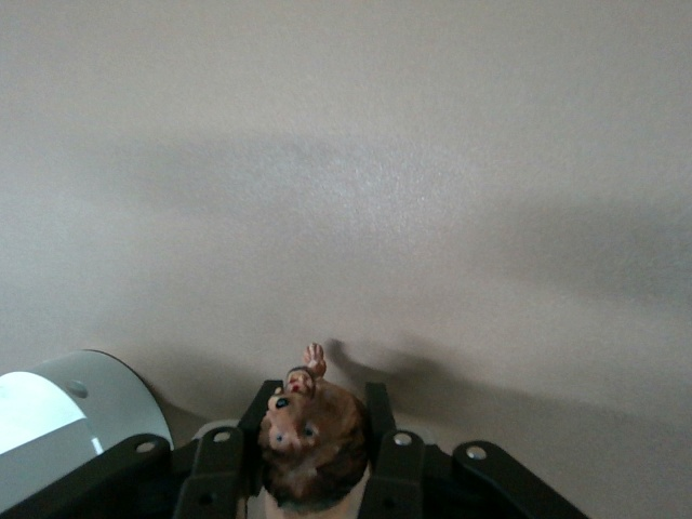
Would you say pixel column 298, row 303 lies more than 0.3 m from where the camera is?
No.

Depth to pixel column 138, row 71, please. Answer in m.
I'd say 0.209 m.

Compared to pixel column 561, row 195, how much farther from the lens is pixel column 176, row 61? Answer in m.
Close to 0.055 m.

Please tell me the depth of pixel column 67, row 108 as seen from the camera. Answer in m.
Depth: 0.231 m.

